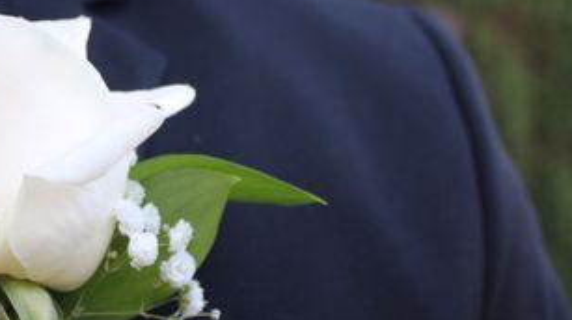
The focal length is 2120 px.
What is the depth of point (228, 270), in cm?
57.8
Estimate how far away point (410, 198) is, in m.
0.624
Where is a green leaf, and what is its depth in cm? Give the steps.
Location: (245, 175)
Opposite edges: (136, 164), (325, 201)
Span in the image = √((325 − 136)² + (201 − 164)²) = 193 px
Physical span ≈ 4.5 cm
Distance = focal length × physical span ÷ span in the image = 2120 × 4.5 ÷ 193 = 49.4 cm
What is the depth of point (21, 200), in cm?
45.6
